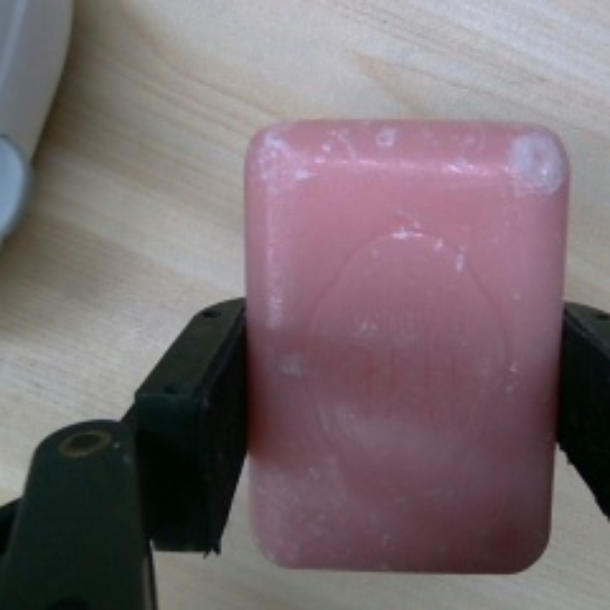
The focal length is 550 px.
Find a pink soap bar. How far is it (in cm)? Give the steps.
Pixel: (407, 209)
Endpoints: (407, 123), (407, 570)
Size in pixels = 570 - 123 = 447 px
Real size ~ 6.7 cm
Distance from the camera = focal length * real size / size in pixels = 550 * 6.7 / 447 = 8.2 cm
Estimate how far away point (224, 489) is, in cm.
7.8
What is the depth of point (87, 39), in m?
0.145
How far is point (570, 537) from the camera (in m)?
0.161
